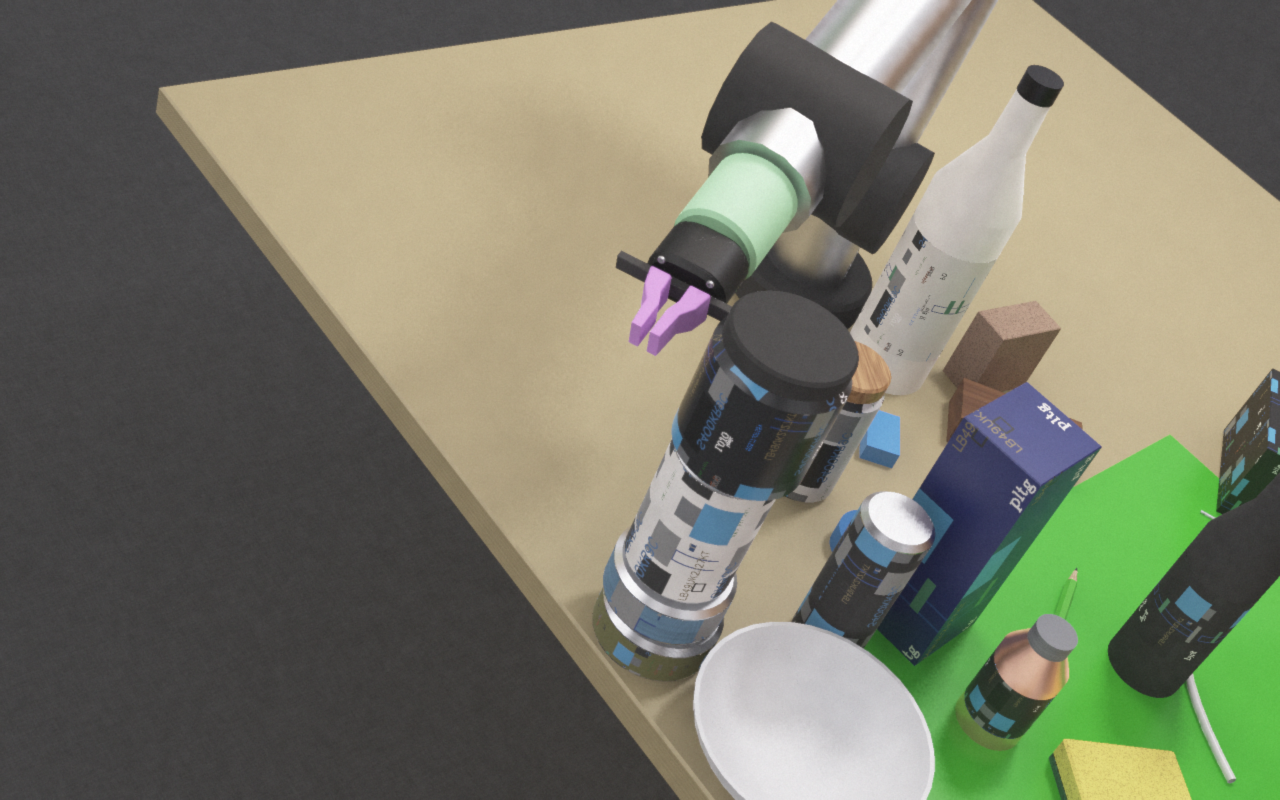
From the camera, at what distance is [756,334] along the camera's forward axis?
0.912 meters

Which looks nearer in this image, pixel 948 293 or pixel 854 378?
pixel 854 378

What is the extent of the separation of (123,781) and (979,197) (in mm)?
990

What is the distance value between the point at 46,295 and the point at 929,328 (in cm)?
119.2

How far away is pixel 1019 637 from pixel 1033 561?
199mm

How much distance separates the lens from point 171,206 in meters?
2.198

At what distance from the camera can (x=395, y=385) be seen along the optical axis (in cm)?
119.8

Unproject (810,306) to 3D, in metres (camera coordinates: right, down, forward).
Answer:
(0.100, -0.055, 0.946)

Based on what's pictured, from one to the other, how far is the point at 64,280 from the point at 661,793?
983 mm

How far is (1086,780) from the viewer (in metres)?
1.098

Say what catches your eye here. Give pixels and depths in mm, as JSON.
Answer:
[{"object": "bottle", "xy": [1017, 683], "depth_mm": 1081}, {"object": "can", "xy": [868, 567], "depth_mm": 1061}]

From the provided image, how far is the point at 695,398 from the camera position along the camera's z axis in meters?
0.941

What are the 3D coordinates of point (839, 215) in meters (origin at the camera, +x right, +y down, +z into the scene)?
(0.131, -0.122, 1.069)

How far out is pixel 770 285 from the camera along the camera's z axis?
1.372 metres

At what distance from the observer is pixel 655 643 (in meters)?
1.054

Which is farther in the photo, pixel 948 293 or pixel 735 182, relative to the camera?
pixel 948 293

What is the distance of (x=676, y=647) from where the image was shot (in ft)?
3.468
